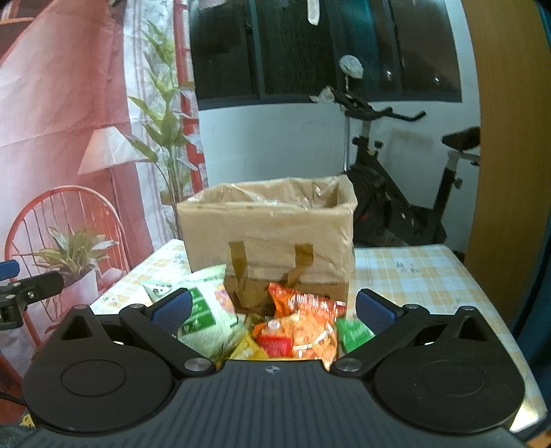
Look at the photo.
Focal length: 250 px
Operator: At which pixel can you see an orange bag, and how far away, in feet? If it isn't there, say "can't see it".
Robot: x=303, y=324, 1.1 feet
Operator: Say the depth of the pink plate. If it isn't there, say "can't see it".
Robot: can't see it
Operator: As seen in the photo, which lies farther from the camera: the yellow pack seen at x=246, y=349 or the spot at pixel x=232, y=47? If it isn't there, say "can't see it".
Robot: the spot at pixel x=232, y=47
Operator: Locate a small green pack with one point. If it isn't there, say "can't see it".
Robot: x=355, y=332
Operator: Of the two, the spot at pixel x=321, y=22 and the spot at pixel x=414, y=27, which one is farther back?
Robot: the spot at pixel x=321, y=22
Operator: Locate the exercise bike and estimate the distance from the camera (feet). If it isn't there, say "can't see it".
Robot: x=396, y=193, 4.3 feet
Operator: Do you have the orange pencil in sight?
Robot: no
